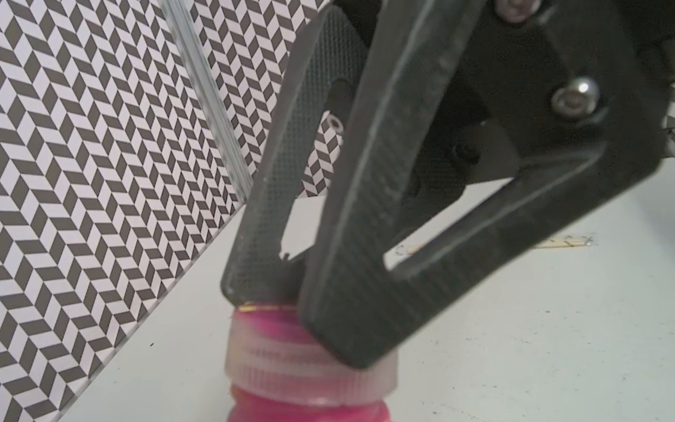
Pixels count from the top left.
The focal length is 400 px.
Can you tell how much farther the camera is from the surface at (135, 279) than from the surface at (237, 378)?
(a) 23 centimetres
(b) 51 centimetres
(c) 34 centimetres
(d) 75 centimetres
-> (b) 51 centimetres
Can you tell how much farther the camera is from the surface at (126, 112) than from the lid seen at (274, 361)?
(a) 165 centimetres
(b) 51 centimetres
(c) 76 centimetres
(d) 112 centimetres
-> (b) 51 centimetres
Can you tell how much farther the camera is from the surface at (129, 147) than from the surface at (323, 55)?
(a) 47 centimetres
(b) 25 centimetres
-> (a) 47 centimetres
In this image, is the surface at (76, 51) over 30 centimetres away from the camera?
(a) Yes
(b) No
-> (a) Yes
